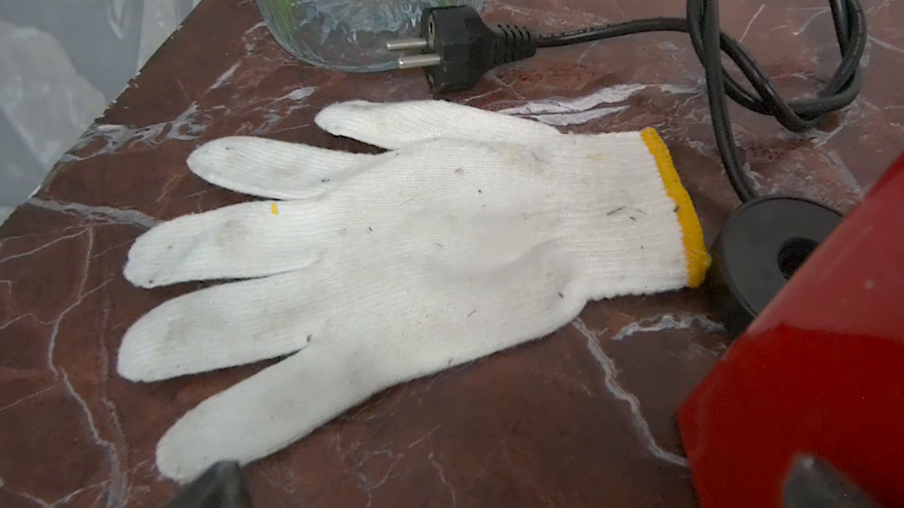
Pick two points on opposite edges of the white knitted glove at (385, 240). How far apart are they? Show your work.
Actual size ≈ 21.2 cm
Edge pixels: (119, 345), (657, 134)
Size in the image = √((657 − 119)² + (345 − 134)²) = 578 px
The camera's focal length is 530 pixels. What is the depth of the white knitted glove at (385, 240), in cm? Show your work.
Distance = focal length × actual size ÷ size in the image = 530 × 21.2 ÷ 578 = 19.4 cm
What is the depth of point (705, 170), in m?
0.23
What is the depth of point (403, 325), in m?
0.18
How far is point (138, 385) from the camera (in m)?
0.17
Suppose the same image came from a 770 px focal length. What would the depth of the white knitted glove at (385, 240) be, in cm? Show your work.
Distance = focal length × actual size ÷ size in the image = 770 × 21.2 ÷ 578 = 28.2 cm
